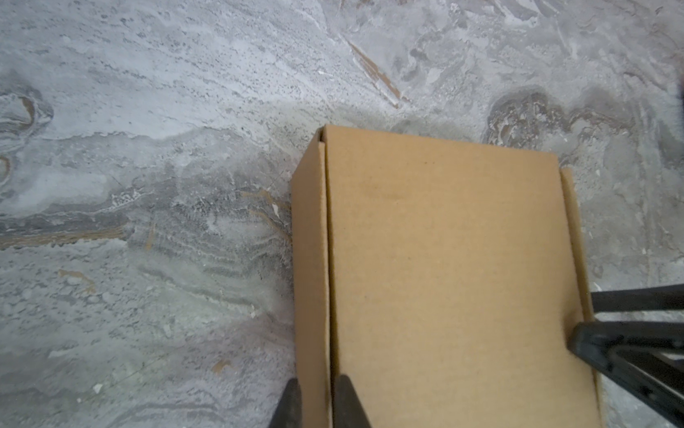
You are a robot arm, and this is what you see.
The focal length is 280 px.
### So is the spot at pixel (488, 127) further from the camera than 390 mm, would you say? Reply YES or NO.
NO

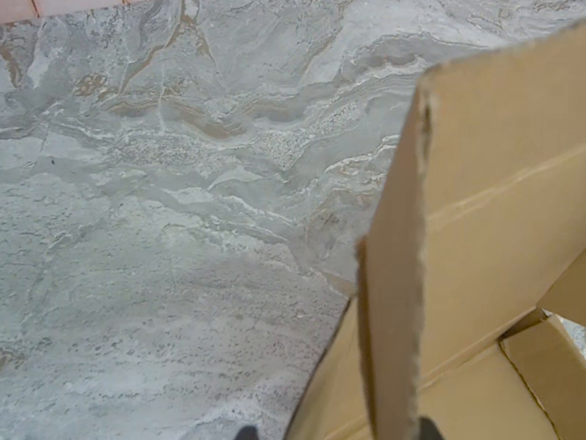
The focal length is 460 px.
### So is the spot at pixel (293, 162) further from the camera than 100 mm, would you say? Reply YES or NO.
YES

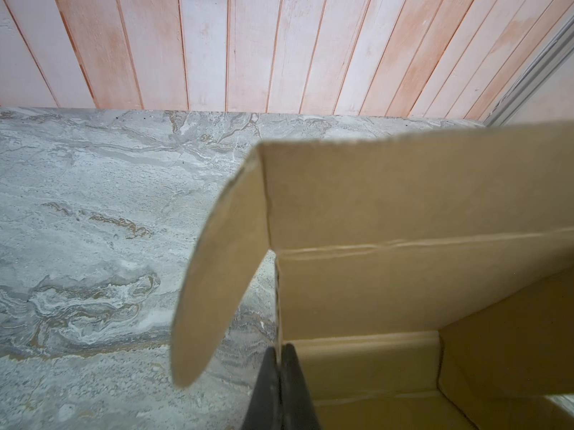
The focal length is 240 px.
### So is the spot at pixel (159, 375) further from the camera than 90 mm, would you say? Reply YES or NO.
YES

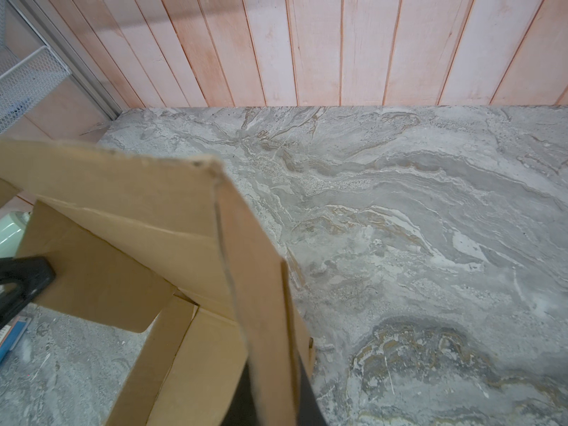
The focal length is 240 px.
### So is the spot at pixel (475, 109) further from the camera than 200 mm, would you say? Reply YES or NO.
YES

